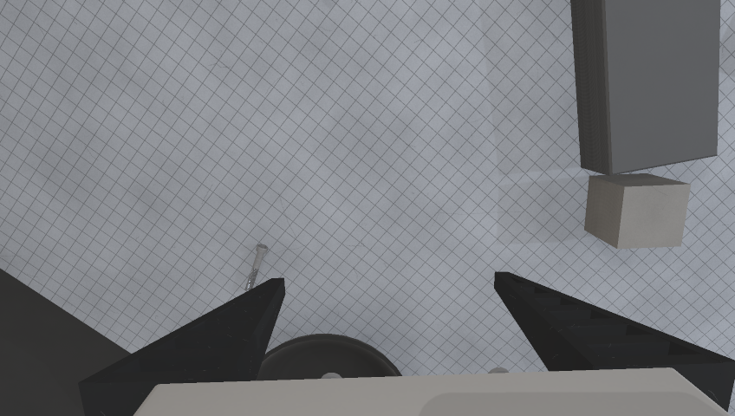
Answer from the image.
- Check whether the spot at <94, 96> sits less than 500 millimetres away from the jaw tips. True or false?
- True.
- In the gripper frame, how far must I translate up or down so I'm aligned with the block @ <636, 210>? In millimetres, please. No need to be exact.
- Up by 7 millimetres.
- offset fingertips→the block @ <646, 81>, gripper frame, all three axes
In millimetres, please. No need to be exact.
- Right by 147 millimetres, up by 79 millimetres and forward by 87 millimetres.
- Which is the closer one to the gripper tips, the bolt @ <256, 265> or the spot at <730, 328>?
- The bolt @ <256, 265>.
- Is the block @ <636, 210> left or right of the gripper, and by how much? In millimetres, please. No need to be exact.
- Right by 151 millimetres.
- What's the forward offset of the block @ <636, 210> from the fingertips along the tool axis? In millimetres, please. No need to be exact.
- 85 millimetres.
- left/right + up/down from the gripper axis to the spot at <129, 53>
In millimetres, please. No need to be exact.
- Left by 154 millimetres and up by 99 millimetres.
